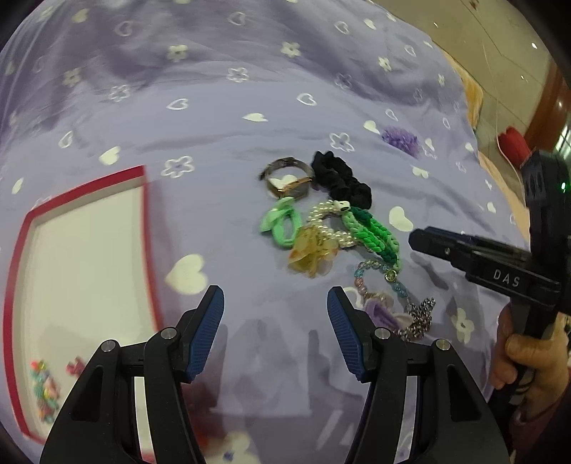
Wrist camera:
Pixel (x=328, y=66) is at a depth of 38.8 cm.
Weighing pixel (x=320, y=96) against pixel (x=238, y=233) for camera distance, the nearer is pixel (x=238, y=233).
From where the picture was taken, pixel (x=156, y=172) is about 25.1 cm away.
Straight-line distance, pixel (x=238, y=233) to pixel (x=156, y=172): 15.2 cm.
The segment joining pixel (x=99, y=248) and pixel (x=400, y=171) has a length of 41.3 cm.
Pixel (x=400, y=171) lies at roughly 29.4 cm from the camera.
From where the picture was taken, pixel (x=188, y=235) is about 20.1 cm away.
